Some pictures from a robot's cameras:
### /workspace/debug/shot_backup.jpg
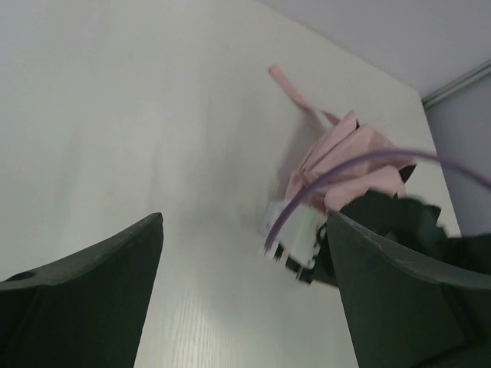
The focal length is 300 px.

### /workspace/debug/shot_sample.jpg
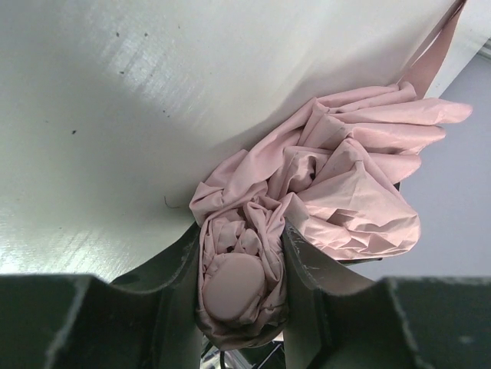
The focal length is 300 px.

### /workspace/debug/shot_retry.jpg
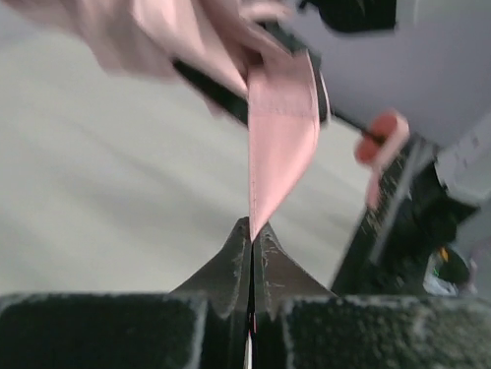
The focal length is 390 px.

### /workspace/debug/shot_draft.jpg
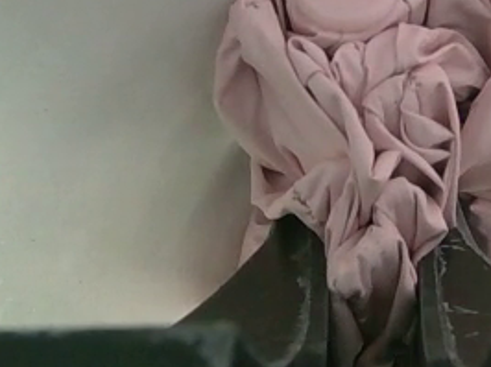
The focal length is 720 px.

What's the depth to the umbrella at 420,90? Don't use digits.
ten centimetres
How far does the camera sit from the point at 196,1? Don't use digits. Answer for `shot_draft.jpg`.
eleven centimetres
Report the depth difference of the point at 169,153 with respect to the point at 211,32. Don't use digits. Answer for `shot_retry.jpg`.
forty-five centimetres
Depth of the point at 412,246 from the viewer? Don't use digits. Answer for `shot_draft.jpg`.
ten centimetres
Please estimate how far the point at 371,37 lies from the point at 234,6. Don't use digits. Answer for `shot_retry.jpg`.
sixty-seven centimetres
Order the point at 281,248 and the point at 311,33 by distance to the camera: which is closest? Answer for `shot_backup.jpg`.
the point at 281,248
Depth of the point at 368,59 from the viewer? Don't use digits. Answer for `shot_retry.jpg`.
seventy-six centimetres
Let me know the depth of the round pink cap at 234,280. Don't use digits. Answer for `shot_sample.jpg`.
ten centimetres
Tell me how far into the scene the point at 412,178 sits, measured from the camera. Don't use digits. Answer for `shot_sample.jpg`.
seventy-five centimetres
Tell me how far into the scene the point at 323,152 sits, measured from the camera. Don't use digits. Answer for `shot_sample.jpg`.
fifteen centimetres
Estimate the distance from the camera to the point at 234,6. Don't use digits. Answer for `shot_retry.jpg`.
fifteen centimetres
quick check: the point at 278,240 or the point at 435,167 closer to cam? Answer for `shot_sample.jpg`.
the point at 278,240
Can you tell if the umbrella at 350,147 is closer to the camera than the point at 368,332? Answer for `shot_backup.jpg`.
nope
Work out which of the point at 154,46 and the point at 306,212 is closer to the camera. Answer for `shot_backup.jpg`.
the point at 306,212
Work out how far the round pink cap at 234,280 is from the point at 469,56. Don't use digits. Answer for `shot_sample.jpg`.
seventy centimetres
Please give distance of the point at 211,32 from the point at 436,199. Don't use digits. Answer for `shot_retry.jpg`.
forty-one centimetres
